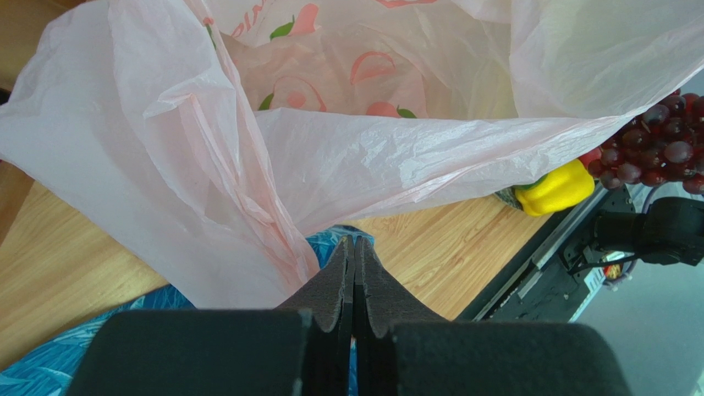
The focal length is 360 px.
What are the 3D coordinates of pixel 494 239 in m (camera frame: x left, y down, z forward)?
(-0.190, 0.052, 0.491)

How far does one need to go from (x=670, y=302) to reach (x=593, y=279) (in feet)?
0.840

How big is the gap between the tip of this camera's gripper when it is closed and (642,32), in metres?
0.182

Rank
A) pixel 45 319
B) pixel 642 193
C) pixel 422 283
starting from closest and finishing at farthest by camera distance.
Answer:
pixel 45 319 → pixel 422 283 → pixel 642 193

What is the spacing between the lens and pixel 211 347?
0.101 ft

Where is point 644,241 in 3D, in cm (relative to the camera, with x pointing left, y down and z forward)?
(-39.7, 5.6, 48.7)

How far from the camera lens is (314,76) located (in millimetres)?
357

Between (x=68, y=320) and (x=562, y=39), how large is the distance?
0.407 m

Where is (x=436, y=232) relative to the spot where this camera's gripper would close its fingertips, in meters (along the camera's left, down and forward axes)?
(-0.101, 0.020, 0.298)

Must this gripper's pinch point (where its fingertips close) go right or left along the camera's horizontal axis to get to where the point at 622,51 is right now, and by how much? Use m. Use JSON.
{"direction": "right", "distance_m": 0.139}

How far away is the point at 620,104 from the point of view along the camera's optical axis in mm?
181

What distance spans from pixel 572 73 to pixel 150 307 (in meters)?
0.354

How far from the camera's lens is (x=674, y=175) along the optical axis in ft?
1.111

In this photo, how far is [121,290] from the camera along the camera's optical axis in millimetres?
302

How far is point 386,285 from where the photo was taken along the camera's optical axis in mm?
93

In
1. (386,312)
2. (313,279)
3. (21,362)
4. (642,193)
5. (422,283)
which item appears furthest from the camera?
(642,193)

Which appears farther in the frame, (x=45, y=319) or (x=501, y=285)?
(x=501, y=285)

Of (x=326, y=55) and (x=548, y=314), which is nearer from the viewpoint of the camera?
(x=326, y=55)

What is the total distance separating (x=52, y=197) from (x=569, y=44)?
1.252ft

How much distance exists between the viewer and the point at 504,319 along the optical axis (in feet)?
1.629

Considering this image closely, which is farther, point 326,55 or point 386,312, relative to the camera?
point 326,55

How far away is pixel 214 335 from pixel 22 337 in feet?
1.176

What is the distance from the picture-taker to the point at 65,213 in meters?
0.286

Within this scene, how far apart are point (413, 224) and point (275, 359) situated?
1.342 feet

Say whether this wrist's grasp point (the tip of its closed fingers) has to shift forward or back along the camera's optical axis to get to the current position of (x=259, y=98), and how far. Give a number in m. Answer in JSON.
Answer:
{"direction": "forward", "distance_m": 0.199}

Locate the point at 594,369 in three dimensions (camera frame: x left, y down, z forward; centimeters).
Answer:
(-2.0, 1.4, 3.0)

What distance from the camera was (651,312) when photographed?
657 millimetres
